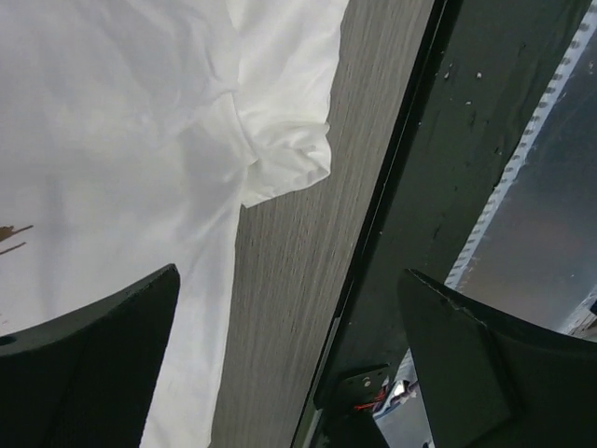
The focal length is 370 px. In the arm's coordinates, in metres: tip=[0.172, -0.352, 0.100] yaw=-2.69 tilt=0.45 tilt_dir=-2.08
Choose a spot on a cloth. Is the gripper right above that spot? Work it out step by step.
Cloth: at (154, 116)
Spot straight below the gripper: (236, 175)
Error right in the image ≈ -0.038 m
Error up in the image ≈ 0.042 m
Image right, in the arm's axes = (cos(yaw), sin(yaw)) = (cos(-2.69), sin(-2.69)) = (-0.900, -0.436)
Image up, in the arm's axes = (-sin(yaw), cos(yaw)) = (0.436, -0.900)
Move = error right · image right + error up · image up = -0.038 · (-0.900, -0.436) + 0.042 · (0.436, -0.900) = (0.053, -0.021) m
New position = tip + move = (0.172, -0.352) + (0.053, -0.021) = (0.225, -0.373) m
Distance to move = √(0.053² + (-0.021)²) = 0.057 m
Lined up (within 0.02 m)? 0.057 ≥ 0.02, so no
